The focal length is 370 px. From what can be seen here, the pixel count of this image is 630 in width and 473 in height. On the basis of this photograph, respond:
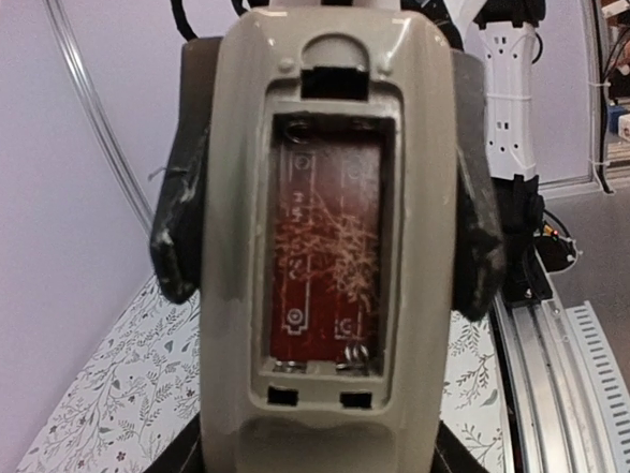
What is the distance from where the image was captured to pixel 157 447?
1.313ft

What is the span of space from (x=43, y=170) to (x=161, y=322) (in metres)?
0.394

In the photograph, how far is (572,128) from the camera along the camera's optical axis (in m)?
0.558

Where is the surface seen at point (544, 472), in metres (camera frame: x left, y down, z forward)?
(-0.215, 0.221, 0.247)

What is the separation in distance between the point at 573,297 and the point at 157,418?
0.597 meters

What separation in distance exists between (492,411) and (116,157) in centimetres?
87.9

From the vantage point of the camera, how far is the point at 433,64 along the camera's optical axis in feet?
0.195

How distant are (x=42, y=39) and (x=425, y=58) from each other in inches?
35.73

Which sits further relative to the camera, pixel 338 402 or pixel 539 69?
pixel 539 69

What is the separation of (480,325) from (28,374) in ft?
2.420

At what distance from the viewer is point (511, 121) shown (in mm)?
378

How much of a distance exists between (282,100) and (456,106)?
3.4 centimetres

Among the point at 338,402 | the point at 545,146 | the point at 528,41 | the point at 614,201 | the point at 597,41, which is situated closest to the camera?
the point at 338,402

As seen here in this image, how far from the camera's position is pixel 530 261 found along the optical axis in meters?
0.461

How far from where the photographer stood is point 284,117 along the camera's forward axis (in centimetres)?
6.0

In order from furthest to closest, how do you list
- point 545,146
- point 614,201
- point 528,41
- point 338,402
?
point 545,146 → point 614,201 → point 528,41 → point 338,402

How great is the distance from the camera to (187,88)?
0.237ft

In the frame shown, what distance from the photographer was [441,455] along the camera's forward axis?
2.56 inches

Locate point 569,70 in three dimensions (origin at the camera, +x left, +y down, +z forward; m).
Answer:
(-0.458, -0.298, 0.503)

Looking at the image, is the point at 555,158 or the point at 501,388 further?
the point at 555,158

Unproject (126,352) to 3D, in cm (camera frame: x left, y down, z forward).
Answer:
(35.0, 21.5, 59.5)

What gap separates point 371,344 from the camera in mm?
58

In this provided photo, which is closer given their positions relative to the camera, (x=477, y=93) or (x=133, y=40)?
(x=477, y=93)
